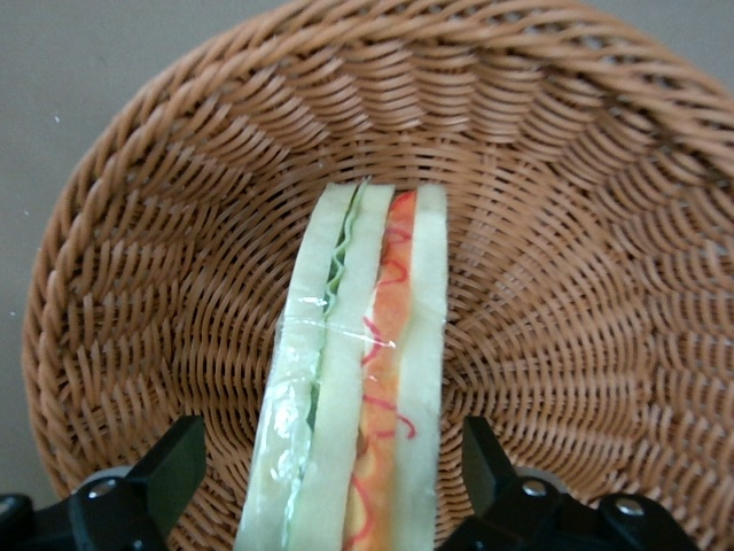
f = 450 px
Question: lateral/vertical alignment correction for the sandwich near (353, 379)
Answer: 1 cm to the right; 3 cm up

